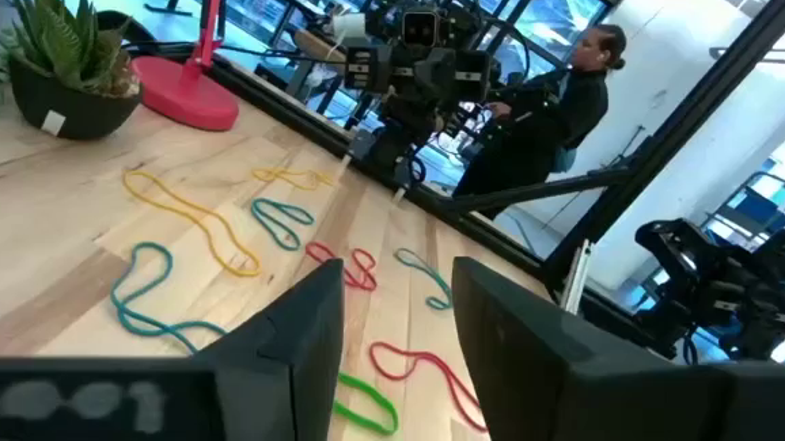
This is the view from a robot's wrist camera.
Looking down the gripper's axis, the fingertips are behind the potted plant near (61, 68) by 25.8 centimetres.
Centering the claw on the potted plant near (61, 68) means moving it 24.6 centimetres to the left and 3.7 centimetres up.
